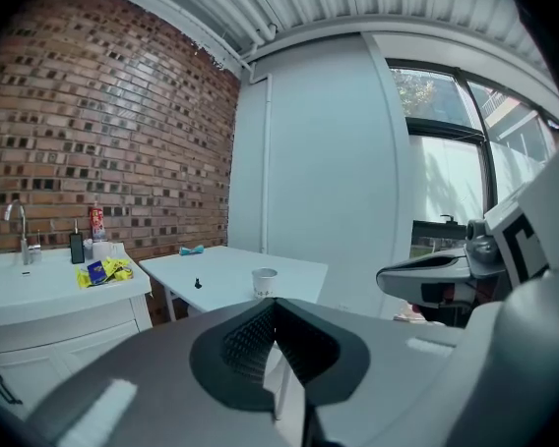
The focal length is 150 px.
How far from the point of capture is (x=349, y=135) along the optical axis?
0.87 m

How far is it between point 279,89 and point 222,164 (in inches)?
33.82

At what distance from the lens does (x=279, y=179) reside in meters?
1.09

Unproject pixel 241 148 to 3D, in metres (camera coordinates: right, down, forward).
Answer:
(-0.343, -0.688, 1.250)

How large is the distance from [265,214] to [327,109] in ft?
3.06

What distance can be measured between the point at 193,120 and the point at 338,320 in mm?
1346

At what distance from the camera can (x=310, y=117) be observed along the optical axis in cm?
97.5

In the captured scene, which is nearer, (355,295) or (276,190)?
(355,295)

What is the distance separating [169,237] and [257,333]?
104.0cm

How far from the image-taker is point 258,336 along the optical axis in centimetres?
7.2

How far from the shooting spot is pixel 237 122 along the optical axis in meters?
1.27

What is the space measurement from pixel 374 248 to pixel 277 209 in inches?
28.31

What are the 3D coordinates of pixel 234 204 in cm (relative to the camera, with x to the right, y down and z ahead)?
(-40.0, -16.9, 128.5)

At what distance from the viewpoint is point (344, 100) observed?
0.86 meters

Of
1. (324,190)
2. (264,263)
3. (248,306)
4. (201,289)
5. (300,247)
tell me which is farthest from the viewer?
(300,247)

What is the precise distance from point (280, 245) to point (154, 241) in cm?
86.4

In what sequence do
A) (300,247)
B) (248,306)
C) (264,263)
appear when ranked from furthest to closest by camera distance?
(300,247) > (264,263) > (248,306)

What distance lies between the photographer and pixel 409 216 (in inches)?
29.06

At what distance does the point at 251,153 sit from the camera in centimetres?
120.4

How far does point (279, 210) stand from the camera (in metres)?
1.10

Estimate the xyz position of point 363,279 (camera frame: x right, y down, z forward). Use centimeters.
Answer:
(55.2, 36.6, 86.9)

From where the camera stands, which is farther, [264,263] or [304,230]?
[304,230]

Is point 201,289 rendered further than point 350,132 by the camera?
No
